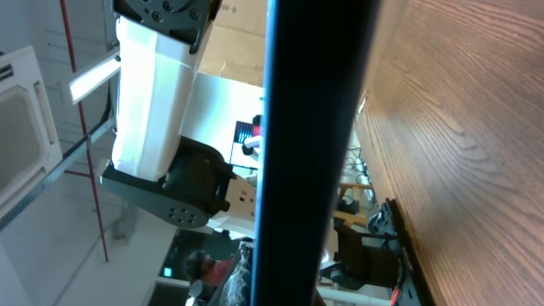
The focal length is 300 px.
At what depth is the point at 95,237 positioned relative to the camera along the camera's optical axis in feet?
14.436

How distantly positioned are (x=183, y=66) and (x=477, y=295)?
422mm

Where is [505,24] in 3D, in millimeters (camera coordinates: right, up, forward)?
(325, 179, 405)

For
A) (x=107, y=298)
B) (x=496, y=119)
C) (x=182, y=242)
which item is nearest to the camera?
(x=496, y=119)

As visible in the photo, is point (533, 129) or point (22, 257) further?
point (22, 257)

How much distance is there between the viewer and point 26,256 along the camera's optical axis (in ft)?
10.918

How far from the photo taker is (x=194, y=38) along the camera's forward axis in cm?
20.6

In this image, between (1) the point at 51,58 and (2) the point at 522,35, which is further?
(1) the point at 51,58

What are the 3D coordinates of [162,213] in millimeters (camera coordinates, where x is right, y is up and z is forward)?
(-128, -72, 352)

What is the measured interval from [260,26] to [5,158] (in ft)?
8.284

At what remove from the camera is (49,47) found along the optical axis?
3569mm

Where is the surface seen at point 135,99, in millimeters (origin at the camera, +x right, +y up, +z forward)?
(-115, 45, 252)

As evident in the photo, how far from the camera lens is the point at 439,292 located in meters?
0.421

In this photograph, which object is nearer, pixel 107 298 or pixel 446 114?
pixel 446 114

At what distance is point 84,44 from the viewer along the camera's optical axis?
12.997 ft

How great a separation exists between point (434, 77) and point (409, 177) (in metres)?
0.196

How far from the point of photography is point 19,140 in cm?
240.6

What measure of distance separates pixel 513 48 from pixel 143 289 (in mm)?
4781

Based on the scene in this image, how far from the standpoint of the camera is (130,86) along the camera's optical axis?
24.2 cm

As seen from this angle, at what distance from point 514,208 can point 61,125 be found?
4638 millimetres

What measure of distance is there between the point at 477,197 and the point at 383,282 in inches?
7.96

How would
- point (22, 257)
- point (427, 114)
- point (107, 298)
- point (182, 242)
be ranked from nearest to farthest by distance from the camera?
point (427, 114)
point (22, 257)
point (107, 298)
point (182, 242)

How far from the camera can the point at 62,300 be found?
12.692 feet
